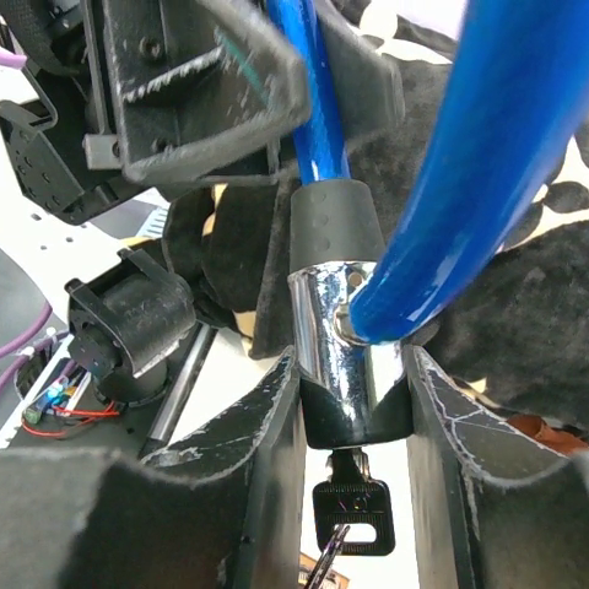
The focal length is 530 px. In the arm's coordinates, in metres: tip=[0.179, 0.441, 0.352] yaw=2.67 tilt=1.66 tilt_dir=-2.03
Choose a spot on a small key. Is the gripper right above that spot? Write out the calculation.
Small key: at (350, 496)
Where the gripper would land: (358, 355)
Gap right in the picture ~ -0.001 m
Gap up in the picture ~ -0.041 m
Picture right, in the arm's axes = (cos(yaw), sin(yaw)) = (cos(2.67), sin(2.67)) = (-0.891, 0.454)
Picture up, in the arm's axes = (-sin(yaw), cos(yaw)) = (-0.454, -0.891)
Move = gap right * picture right + gap up * picture up = -0.001 * (-0.891, 0.454) + (-0.041) * (-0.454, -0.891) = (0.020, 0.036) m
Goal = tip + move = (0.179, 0.441) + (0.020, 0.036) = (0.199, 0.477) m
Distance to move = sqrt(0.020**2 + 0.036**2) = 0.041 m
Lined up (within 0.02 m)? 0.041 >= 0.02, so no
